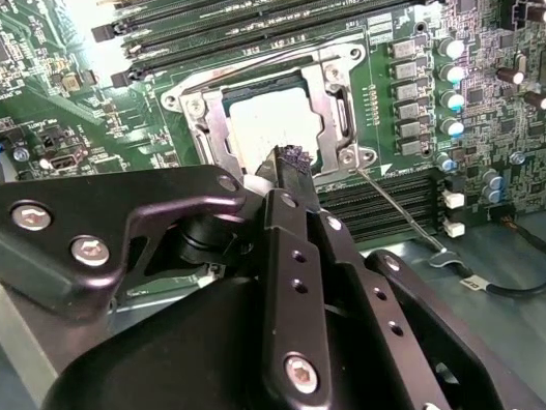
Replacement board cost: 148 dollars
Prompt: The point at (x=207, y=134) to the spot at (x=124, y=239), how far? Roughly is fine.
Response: Roughly 138 millimeters

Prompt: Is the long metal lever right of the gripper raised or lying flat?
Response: I can't tell for certain from this angle, but it sticks out well past the metal frame.

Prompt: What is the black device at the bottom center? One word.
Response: Gripper

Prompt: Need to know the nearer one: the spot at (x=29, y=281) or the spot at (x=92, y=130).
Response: The spot at (x=29, y=281)

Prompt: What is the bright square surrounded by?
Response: A metal frame

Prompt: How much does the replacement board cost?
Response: The replacement board costs 148 dollars.

